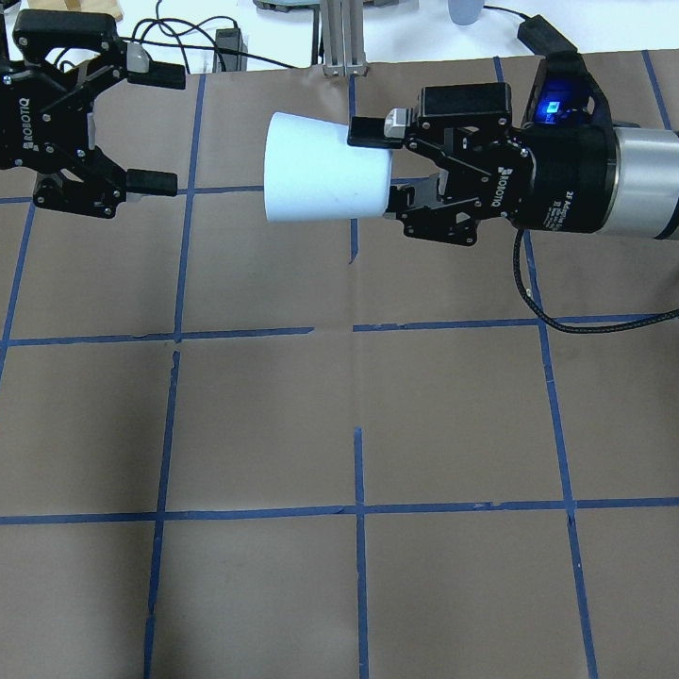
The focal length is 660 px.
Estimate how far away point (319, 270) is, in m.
0.923
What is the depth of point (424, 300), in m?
0.897
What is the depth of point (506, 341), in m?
0.864
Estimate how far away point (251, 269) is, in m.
0.931
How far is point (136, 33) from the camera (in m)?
1.197
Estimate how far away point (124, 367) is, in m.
0.880
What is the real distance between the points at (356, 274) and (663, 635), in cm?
56.3
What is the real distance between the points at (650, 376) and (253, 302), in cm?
52.7
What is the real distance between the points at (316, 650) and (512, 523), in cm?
26.4
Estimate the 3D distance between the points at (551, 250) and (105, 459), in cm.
65.5
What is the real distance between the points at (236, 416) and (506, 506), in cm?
35.0
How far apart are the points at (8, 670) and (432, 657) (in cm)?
47.2
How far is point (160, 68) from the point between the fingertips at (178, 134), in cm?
5.6
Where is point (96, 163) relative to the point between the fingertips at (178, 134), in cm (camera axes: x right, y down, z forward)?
-6.2, 2.1, 0.3
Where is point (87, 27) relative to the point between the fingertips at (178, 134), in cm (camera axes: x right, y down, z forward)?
-4.3, -4.9, -6.3
